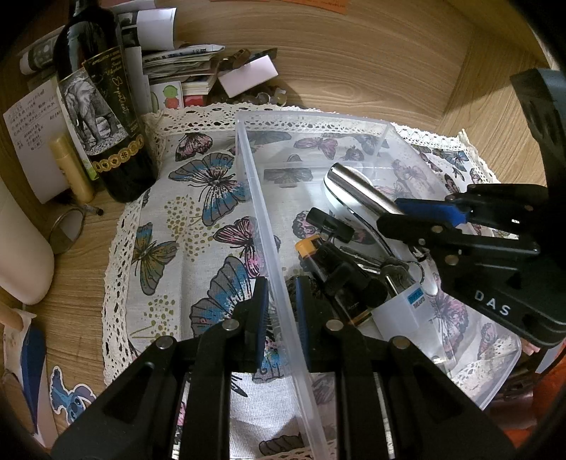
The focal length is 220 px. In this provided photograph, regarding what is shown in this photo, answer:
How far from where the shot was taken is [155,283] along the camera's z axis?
14.3cm

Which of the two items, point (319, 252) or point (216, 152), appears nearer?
point (319, 252)

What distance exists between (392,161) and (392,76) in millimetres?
259

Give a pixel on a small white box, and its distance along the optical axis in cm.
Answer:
(403, 311), 11.6 cm

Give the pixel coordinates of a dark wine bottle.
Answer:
(102,117)

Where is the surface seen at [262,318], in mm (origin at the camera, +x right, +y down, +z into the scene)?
(-8, 36, 81)

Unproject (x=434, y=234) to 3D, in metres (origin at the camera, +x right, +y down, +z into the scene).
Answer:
(0.083, 0.003, 0.098)

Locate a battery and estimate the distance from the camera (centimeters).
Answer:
(308, 249), 16.1 centimeters

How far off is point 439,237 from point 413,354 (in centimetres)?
6.8

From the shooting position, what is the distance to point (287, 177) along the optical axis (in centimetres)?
22.6

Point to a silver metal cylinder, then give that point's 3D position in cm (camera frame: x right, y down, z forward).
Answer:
[357, 189], at (6.0, -3.1, 16.6)

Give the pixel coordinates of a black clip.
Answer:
(329, 223)

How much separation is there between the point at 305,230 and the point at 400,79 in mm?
382

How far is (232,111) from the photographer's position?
22.7cm

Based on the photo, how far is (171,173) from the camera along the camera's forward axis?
8.25 inches

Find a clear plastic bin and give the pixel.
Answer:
[261, 198]

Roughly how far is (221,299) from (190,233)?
6.4cm

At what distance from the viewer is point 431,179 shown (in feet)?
0.511

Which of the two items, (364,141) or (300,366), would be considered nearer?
(300,366)

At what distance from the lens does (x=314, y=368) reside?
62 mm

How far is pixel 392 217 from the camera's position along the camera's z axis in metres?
0.130

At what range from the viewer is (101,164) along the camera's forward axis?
147 mm

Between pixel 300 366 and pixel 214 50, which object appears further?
pixel 214 50
